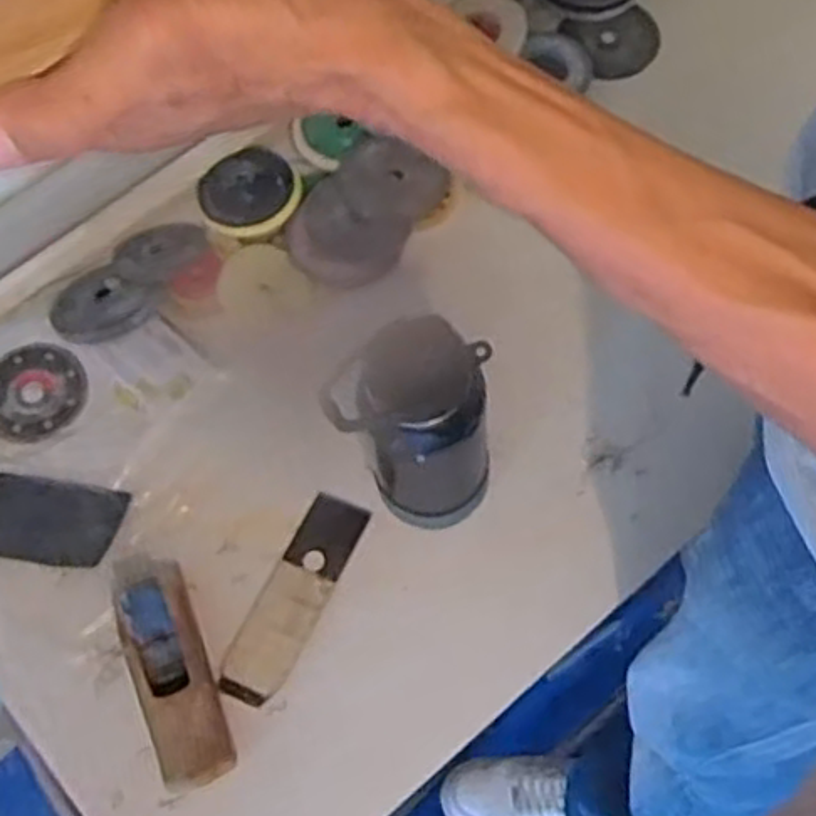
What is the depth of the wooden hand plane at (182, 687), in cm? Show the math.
Edges: (136, 557), (206, 783)
Real size ≈ 18.1 cm
Apparent size = sqrt((206 - 136)^2 + (783 - 557)^2) = 237 px
Focal length ≈ 1020 px
Distance = focal length * real size / apparent size = 1020 * 18.1 / 237 = 77.9 cm
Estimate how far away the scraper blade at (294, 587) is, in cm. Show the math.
Edges: (346, 501), (236, 700)
Real size ≈ 18.4 cm
Apparent size = sqrt((346 - 236)^2 + (700 - 501)^2) = 227 px
Distance = focal length * real size / apparent size = 1020 * 18.4 / 227 = 82.7 cm
